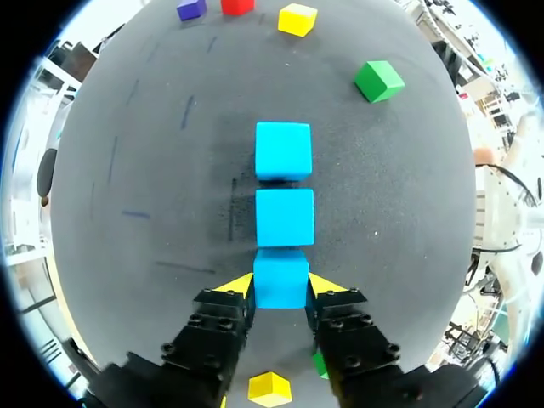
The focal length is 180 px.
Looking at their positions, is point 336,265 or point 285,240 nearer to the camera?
point 285,240

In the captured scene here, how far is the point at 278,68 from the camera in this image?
0.122 m

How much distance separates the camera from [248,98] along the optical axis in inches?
4.72

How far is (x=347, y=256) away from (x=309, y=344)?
0.291 feet

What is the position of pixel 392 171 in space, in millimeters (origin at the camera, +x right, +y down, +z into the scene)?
(95, -31, 129)

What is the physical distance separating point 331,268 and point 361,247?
28 millimetres

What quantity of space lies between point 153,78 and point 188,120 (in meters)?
0.086

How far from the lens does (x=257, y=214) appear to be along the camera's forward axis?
0.092 metres

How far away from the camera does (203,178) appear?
0.387 feet

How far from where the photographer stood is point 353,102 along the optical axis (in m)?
0.126

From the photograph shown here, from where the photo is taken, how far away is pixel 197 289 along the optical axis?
117 mm

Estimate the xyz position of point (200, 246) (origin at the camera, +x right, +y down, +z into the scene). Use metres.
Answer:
(-0.057, 0.028, 0.118)

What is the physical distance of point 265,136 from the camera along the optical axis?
0.300ft

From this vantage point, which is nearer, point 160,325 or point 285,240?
point 285,240

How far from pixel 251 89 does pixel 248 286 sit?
0.141 m

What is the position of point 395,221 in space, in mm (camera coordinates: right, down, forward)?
(98, 12, 129)

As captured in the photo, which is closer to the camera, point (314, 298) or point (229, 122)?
point (314, 298)

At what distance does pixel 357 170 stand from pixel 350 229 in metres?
0.045

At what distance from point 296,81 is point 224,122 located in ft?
0.228

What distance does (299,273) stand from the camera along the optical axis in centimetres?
9.3

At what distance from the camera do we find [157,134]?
11.4cm
